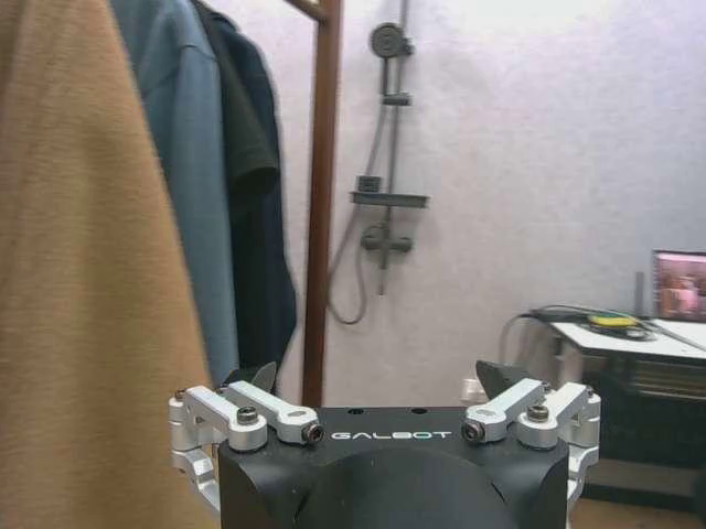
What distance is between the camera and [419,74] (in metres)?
1.589

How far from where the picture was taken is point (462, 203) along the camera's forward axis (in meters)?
1.620

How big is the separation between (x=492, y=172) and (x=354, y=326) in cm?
78.3

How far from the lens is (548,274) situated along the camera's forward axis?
1.609 metres

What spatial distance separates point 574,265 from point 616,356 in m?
0.560

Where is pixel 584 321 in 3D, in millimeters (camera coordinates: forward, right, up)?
(1353, 719, -160)

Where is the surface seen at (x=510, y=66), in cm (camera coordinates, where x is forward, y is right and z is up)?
(154.7, 55.8, 73.0)

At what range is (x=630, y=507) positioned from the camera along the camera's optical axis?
1.590m

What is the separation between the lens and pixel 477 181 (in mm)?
1605

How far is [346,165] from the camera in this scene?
65.27 inches

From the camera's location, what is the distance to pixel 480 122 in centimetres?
158.1

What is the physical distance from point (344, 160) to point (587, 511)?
61.82 inches

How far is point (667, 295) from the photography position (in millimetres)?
1362

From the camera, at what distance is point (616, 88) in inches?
59.42

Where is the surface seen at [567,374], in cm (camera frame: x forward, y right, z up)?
(139.6, 68.9, -33.7)

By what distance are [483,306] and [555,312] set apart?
0.942ft

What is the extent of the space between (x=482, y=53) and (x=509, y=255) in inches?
29.01

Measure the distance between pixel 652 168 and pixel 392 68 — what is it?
99.2 centimetres
